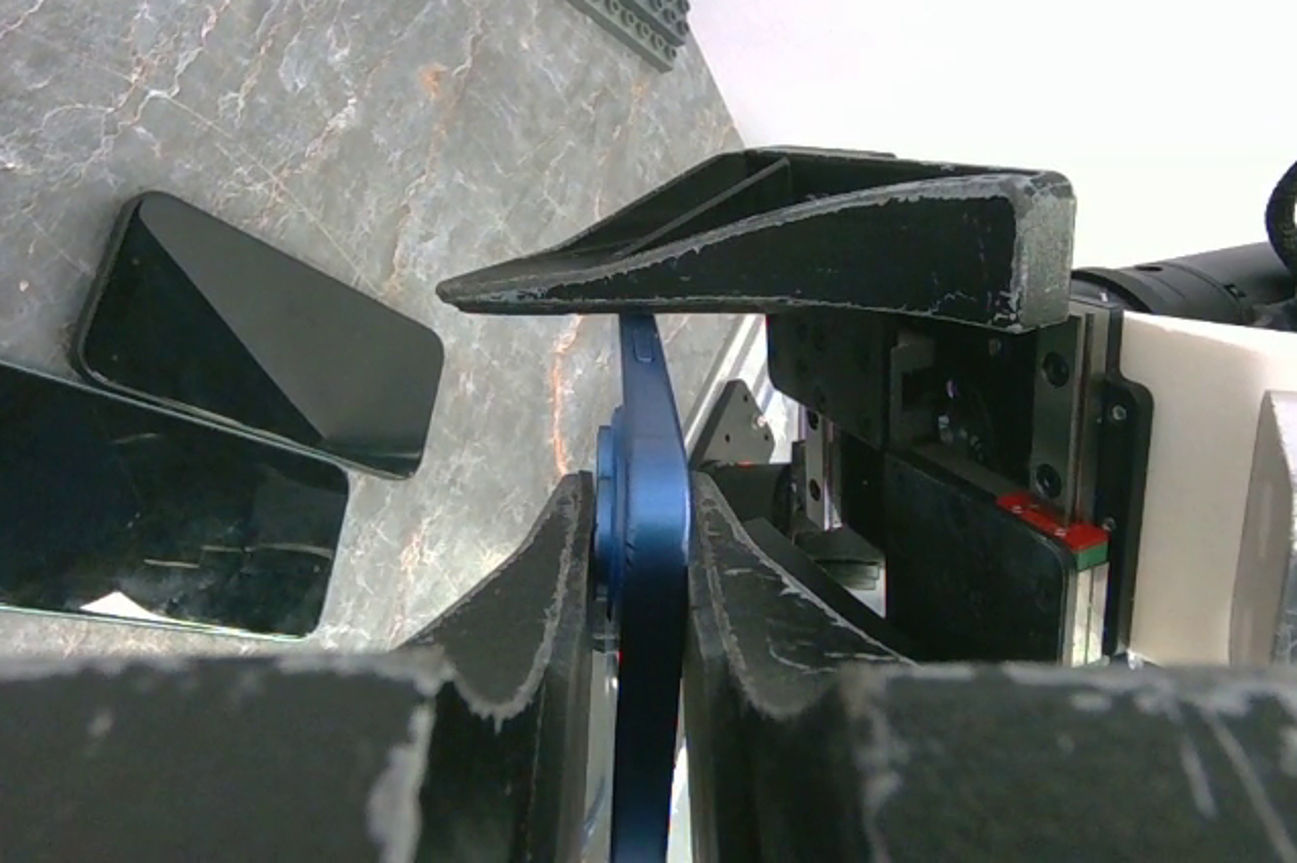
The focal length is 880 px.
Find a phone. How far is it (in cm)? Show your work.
Pixel: (62, 501)
Edges: (75, 613), (129, 399)
Size in the image = √((129 − 75)² + (613 − 399)²) = 221 px
True size ≈ 7.0 cm
Distance = focal length × true size / size in the image = 880 × 7.0 / 221 = 27.9 cm
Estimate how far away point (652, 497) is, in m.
0.10
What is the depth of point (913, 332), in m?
0.18
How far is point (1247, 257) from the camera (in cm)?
20.2
